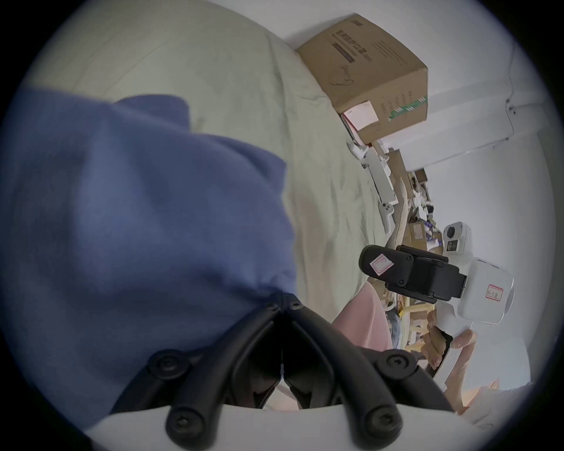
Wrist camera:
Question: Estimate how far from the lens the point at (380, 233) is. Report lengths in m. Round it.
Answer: Close to 0.48 m.

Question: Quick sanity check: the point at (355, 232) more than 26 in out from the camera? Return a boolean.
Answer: False

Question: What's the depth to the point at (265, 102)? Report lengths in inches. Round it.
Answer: It's roughly 8 in from the lens.

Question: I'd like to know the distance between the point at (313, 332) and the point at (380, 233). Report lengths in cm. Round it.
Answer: Roughly 52 cm in a straight line.

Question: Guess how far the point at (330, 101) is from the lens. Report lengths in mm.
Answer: It's roughly 556 mm from the lens.

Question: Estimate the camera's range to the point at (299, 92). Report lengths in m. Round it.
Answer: That's 0.31 m.

